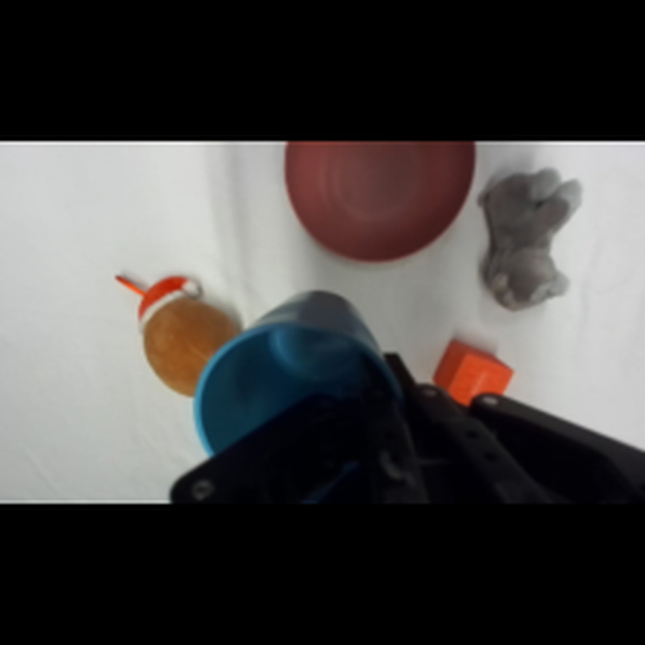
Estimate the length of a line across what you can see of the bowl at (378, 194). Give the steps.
Real span ≈ 17.0 cm
Edges: (292, 201), (462, 201)
Apparent span = 462 - 292 = 170 px
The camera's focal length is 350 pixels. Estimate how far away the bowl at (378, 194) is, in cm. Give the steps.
Distance from the camera = focal length * real span / apparent span = 350 * 17.0 / 170 = 35.0 cm
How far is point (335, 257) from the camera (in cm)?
40.5
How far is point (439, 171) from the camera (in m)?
0.364
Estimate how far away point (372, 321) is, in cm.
41.8
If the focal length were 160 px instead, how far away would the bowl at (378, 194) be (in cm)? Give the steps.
Distance from the camera = focal length * real span / apparent span = 160 * 17.0 / 170 = 16.0 cm
